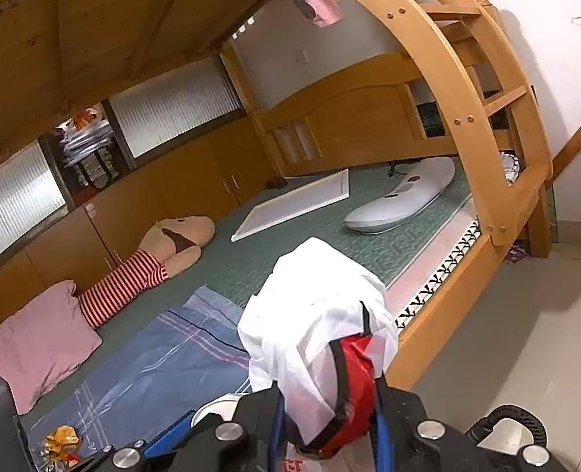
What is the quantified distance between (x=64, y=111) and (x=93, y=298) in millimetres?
922

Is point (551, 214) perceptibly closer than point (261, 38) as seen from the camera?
Yes

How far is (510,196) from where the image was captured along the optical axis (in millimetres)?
610

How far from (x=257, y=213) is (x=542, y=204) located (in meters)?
1.179

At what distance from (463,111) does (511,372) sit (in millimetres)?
619

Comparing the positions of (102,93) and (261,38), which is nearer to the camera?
(102,93)

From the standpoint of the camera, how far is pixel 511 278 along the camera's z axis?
3.200 feet

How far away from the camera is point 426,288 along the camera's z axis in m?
0.598

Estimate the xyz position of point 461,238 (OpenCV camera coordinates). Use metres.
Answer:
(0.363, -0.001, 0.680)

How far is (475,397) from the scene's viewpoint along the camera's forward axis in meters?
0.670

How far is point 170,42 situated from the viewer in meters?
1.439

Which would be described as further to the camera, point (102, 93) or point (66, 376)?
point (102, 93)

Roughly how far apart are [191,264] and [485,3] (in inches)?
54.27

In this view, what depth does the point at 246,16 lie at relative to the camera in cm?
154.7

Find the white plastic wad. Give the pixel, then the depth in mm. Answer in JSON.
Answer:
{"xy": [314, 329], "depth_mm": 108}

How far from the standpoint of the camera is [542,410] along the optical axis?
0.539 metres

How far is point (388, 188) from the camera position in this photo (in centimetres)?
113.7

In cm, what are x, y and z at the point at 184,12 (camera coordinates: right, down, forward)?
(-46.3, -93.2, 118.6)
